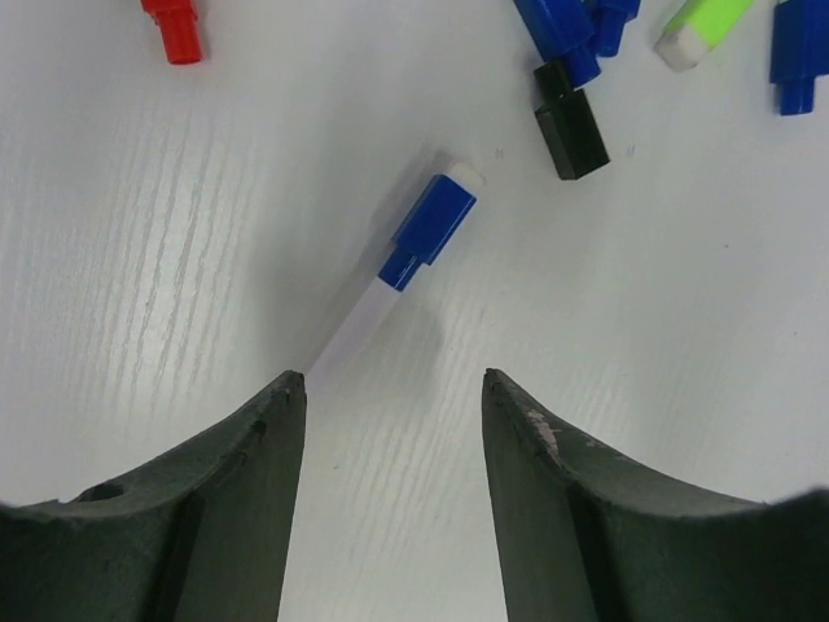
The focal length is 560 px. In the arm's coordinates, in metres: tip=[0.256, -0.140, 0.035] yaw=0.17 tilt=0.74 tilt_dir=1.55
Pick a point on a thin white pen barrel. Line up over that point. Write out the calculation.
Thin white pen barrel: at (377, 301)
Where the gripper would land: (379, 358)
Gap right in the image ≈ 0.000 m
Gap up in the image ≈ 0.018 m
Image right, in the arm's axes = (cos(yaw), sin(yaw)) = (cos(0.17), sin(0.17)) = (0.986, 0.169)
Image up, in the arm's axes = (-sin(yaw), cos(yaw)) = (-0.169, 0.986)
Move = gap right × image right + gap up × image up = 0.000 × (0.986, 0.169) + 0.018 × (-0.169, 0.986) = (-0.003, 0.018) m
Target = tip + move = (0.256, -0.140) + (-0.003, 0.018) = (0.253, -0.122) m
Length of the move = √((-0.003)² + 0.018²) = 0.018 m
Lined up before the move (within 0.02 m)? 0.018 < 0.02, so yes
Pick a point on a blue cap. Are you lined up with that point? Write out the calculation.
Blue cap: at (446, 201)
Where the gripper would land: (379, 358)
Gap right in the image ≈ 0.018 m
Gap up in the image ≈ 0.048 m
Image right, in the arm's axes = (cos(yaw), sin(yaw)) = (cos(0.17), sin(0.17)) = (0.986, 0.169)
Image up, in the arm's axes = (-sin(yaw), cos(yaw)) = (-0.169, 0.986)
Move = gap right × image right + gap up × image up = 0.018 × (0.986, 0.169) + 0.048 × (-0.169, 0.986) = (0.010, 0.050) m
Target = tip + move = (0.256, -0.140) + (0.010, 0.050) = (0.266, -0.090) m
Length of the move = √(0.010² + 0.050²) = 0.051 m
Lined up (within 0.02 m)? 0.051 ≥ 0.02, so no
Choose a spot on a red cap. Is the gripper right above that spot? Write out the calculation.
Red cap: at (179, 52)
Where the gripper would land: (379, 358)
Gap right in the image ≈ -0.052 m
Gap up in the image ≈ 0.085 m
Image right, in the arm's axes = (cos(yaw), sin(yaw)) = (cos(0.17), sin(0.17)) = (0.986, 0.169)
Image up, in the arm's axes = (-sin(yaw), cos(yaw)) = (-0.169, 0.986)
Move = gap right × image right + gap up × image up = -0.052 × (0.986, 0.169) + 0.085 × (-0.169, 0.986) = (-0.066, 0.075) m
Target = tip + move = (0.256, -0.140) + (-0.066, 0.075) = (0.190, -0.065) m
Length of the move = √((-0.066)² + 0.075²) = 0.100 m
Lined up (within 0.02 m)? 0.100 ≥ 0.02, so no
